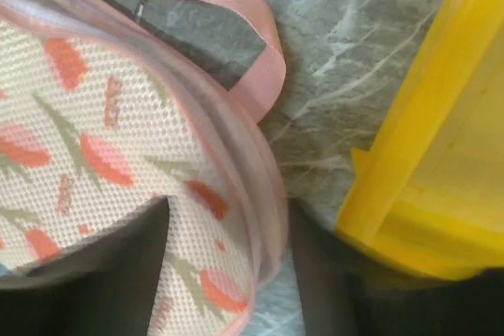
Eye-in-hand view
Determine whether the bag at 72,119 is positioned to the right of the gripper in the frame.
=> Nope.
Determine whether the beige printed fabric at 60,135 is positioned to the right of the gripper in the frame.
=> Nope.
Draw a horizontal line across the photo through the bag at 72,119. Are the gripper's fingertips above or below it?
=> Below.
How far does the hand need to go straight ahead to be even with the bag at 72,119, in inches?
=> Around 1.2 in.
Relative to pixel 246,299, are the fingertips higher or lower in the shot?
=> Higher.
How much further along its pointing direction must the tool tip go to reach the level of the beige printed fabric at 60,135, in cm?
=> Around 2.9 cm.
